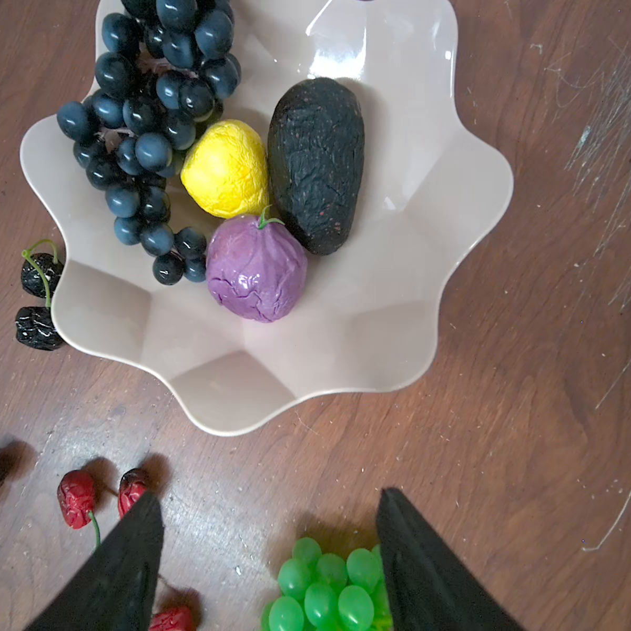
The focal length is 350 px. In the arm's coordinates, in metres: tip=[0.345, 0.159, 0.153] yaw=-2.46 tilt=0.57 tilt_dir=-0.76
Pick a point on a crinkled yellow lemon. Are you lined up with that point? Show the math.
Crinkled yellow lemon: at (225, 170)
Where the gripper would land: (286, 409)
Offset right in the picture ≈ -0.031 m
Offset up in the picture ≈ 0.132 m
Picture right, in the arm's axes = (cos(yaw), sin(yaw)) = (cos(-2.46), sin(-2.46)) = (-0.777, -0.630)
Picture up, in the arm's axes = (-sin(yaw), cos(yaw)) = (0.630, -0.777)
Move = offset right · picture right + offset up · picture up = -0.031 · (-0.777, -0.630) + 0.132 · (0.630, -0.777) = (0.107, -0.083) m
New position = tip + move = (0.345, 0.159) + (0.107, -0.083) = (0.452, 0.076) m
Length of the move = √(0.107² + (-0.083)²) = 0.135 m
Lined up (within 0.02 m)? 0.135 ≥ 0.02, so no
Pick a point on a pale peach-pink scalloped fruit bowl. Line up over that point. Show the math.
Pale peach-pink scalloped fruit bowl: at (332, 338)
Where the gripper would land: (286, 409)
Offset right in the picture ≈ 0.028 m
Offset up in the picture ≈ 0.043 m
Picture right, in the arm's axes = (cos(yaw), sin(yaw)) = (cos(-2.46), sin(-2.46)) = (-0.777, -0.630)
Picture up, in the arm's axes = (-sin(yaw), cos(yaw)) = (0.630, -0.777)
Move = offset right · picture right + offset up · picture up = 0.028 · (-0.777, -0.630) + 0.043 · (0.630, -0.777) = (0.005, -0.051) m
New position = tip + move = (0.345, 0.159) + (0.005, -0.051) = (0.350, 0.108) m
Length of the move = √(0.005² + (-0.051)²) = 0.051 m
Lined up before the move (within 0.02 m)? 0.051 ≥ 0.02, so no
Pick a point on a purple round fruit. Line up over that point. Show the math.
Purple round fruit: at (256, 270)
Where the gripper would land: (286, 409)
Offset right in the picture ≈ -0.013 m
Offset up in the picture ≈ 0.078 m
Picture right, in the arm's axes = (cos(yaw), sin(yaw)) = (cos(-2.46), sin(-2.46)) = (-0.777, -0.630)
Picture up, in the arm's axes = (-sin(yaw), cos(yaw)) = (0.630, -0.777)
Move = offset right · picture right + offset up · picture up = -0.013 · (-0.777, -0.630) + 0.078 · (0.630, -0.777) = (0.059, -0.052) m
New position = tip + move = (0.345, 0.159) + (0.059, -0.052) = (0.404, 0.107) m
Length of the move = √(0.059² + (-0.052)²) = 0.079 m
Lined up before the move (within 0.02 m)? 0.079 ≥ 0.02, so no
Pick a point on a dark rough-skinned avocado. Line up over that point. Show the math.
Dark rough-skinned avocado: at (318, 164)
Where the gripper would land: (286, 409)
Offset right in the picture ≈ 0.021 m
Offset up in the picture ≈ 0.131 m
Picture right, in the arm's axes = (cos(yaw), sin(yaw)) = (cos(-2.46), sin(-2.46)) = (-0.777, -0.630)
Picture up, in the arm's axes = (-sin(yaw), cos(yaw)) = (0.630, -0.777)
Move = offset right · picture right + offset up · picture up = 0.021 · (-0.777, -0.630) + 0.131 · (0.630, -0.777) = (0.066, -0.115) m
New position = tip + move = (0.345, 0.159) + (0.066, -0.115) = (0.411, 0.044) m
Length of the move = √(0.066² + (-0.115)²) = 0.133 m
Lined up before the move (within 0.02 m)? 0.133 ≥ 0.02, so no
